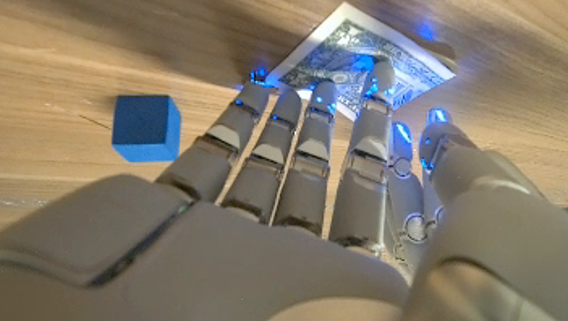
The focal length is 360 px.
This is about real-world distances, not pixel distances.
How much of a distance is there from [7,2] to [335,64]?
0.393ft

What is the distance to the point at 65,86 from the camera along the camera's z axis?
0.179 m

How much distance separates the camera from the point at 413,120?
0.215 meters

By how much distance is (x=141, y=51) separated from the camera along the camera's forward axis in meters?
0.157

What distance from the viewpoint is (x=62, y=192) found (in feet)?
1.038

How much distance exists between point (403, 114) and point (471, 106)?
43 mm

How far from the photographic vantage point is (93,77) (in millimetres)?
172

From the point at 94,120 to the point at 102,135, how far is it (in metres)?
0.019

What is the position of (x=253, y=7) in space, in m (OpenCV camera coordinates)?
(-0.011, -0.052, 0.134)

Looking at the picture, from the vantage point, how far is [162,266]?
6.4 centimetres

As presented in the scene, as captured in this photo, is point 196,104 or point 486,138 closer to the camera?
point 196,104

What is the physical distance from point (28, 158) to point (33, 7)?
14.9 centimetres

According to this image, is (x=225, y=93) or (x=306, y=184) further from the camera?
(x=225, y=93)

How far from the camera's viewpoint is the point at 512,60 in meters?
0.165

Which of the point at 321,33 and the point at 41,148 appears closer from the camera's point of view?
the point at 321,33

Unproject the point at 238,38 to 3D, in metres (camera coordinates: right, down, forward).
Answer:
(-0.018, -0.046, 0.149)

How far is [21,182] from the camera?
0.292m

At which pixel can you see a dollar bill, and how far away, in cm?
[361, 52], 15.6 cm
